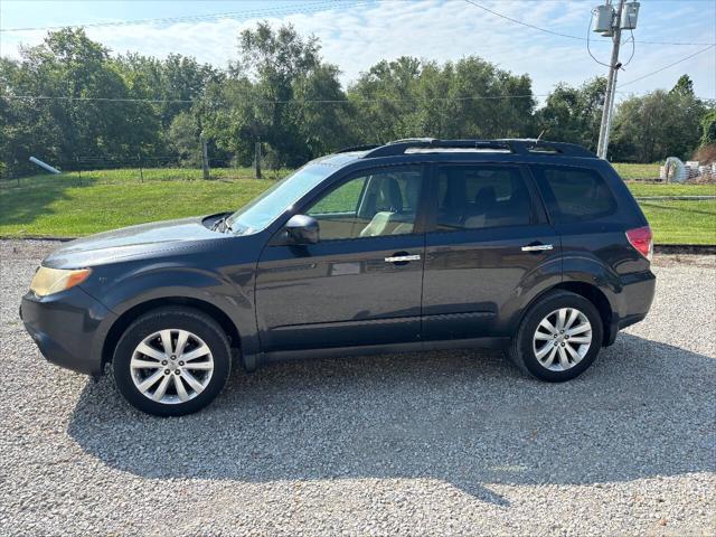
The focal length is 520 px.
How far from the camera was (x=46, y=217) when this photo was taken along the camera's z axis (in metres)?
16.2

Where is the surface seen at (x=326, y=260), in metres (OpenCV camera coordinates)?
(-0.22, -0.06, 3.67)

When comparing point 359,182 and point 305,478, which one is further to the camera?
point 359,182

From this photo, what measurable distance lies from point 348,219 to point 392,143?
0.77 metres

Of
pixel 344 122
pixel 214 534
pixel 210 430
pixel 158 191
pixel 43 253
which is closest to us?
pixel 214 534

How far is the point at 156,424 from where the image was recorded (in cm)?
352

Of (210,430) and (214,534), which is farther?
(210,430)

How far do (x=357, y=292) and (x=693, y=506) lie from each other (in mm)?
2308

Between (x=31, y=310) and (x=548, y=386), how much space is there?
12.6ft

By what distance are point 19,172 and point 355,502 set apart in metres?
54.7

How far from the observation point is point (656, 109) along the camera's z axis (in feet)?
172

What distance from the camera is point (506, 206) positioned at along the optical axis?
4.07 m

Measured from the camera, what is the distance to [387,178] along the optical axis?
396 centimetres

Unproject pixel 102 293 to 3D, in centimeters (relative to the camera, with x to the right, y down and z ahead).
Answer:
(-167, 16, 341)

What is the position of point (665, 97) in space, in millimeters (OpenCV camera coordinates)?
(30821, -17123, 52375)

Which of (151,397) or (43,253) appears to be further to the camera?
(43,253)

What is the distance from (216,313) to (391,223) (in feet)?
4.67

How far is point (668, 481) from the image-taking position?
2.97 m

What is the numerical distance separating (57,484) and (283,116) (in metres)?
40.1

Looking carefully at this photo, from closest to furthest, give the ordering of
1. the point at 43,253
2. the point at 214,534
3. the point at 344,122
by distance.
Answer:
the point at 214,534 → the point at 43,253 → the point at 344,122

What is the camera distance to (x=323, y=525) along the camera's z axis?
261cm

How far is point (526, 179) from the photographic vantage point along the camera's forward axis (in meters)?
4.13

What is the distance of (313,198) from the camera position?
376cm
